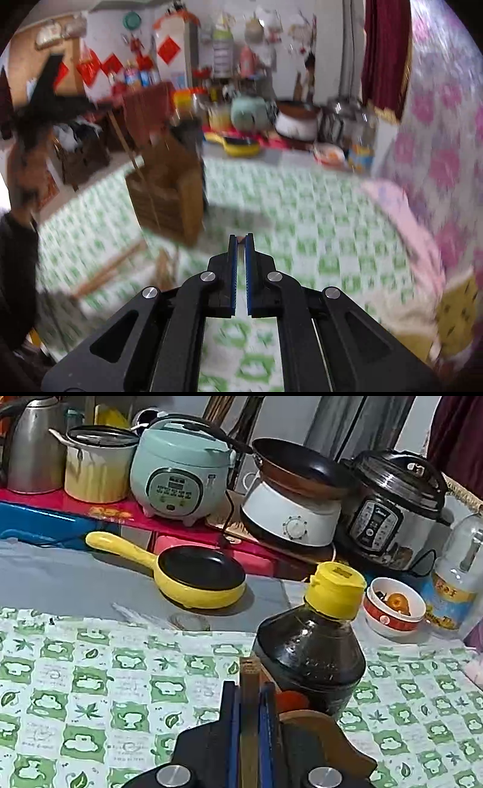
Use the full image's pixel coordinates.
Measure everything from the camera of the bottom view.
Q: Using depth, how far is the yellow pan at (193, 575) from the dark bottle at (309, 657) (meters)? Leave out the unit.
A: 0.445
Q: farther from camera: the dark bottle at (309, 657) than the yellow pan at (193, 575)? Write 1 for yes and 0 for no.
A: 0
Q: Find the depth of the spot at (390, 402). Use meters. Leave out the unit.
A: 2.107
